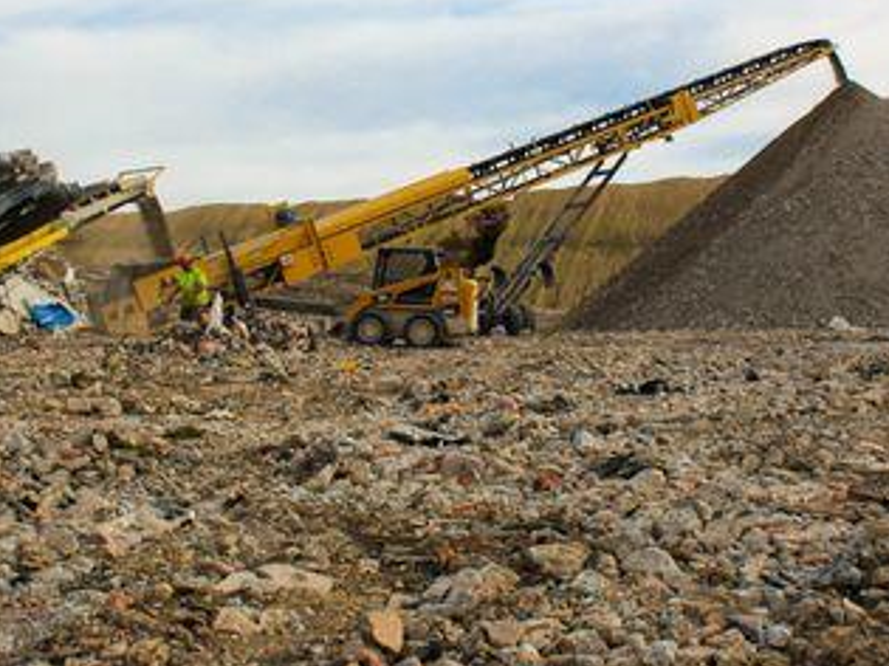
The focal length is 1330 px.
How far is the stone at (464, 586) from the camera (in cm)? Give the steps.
Endpoints: (423, 610), (512, 570)
Physical size ≈ 39.7 cm
Size in the image = √((512 − 423)² + (610 − 570)²) = 98 px
Depth = focal length × physical size / size in the image = 1330 × 39.7 / 98 = 538.8 cm
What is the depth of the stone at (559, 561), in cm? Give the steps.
Endpoints: (522, 554), (588, 557)
Physical size ≈ 28.5 cm
Size in the image = √((588 − 522)² + (557 − 554)²) = 66 px
Depth = focal length × physical size / size in the image = 1330 × 28.5 / 66 = 574.3 cm
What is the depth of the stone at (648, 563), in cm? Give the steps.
Endpoints: (621, 561), (682, 572)
Physical size ≈ 26.1 cm
Size in the image = √((682 − 621)² + (572 − 561)²) = 62 px
Depth = focal length × physical size / size in the image = 1330 × 26.1 / 62 = 559.9 cm
